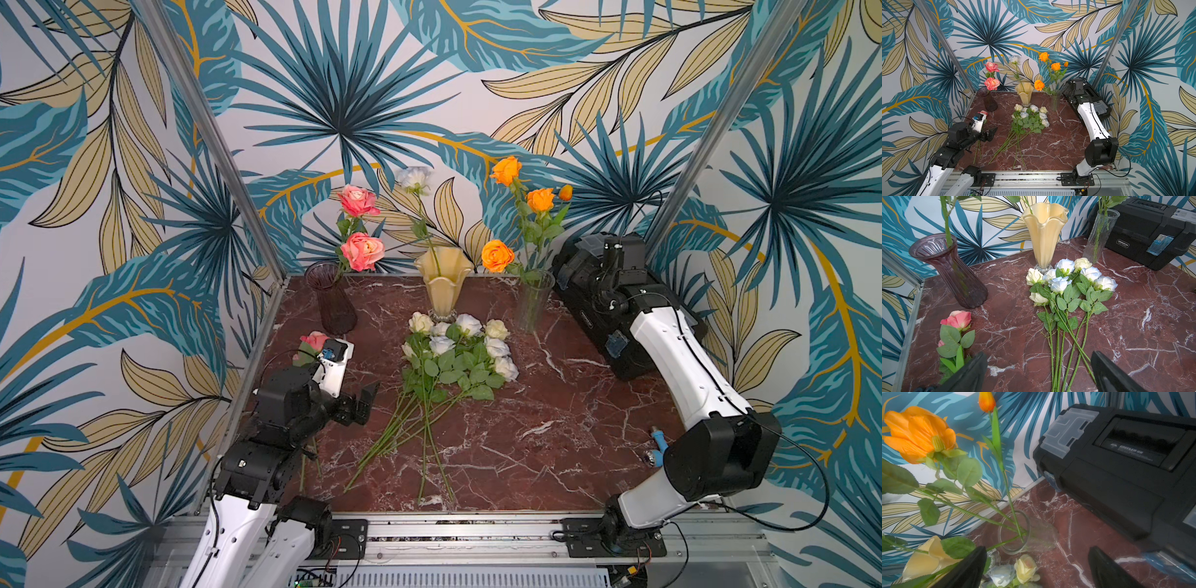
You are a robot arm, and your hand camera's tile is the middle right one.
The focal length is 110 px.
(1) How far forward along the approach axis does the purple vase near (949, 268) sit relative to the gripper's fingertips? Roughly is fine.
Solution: about 22 cm
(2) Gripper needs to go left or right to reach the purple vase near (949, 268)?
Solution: left
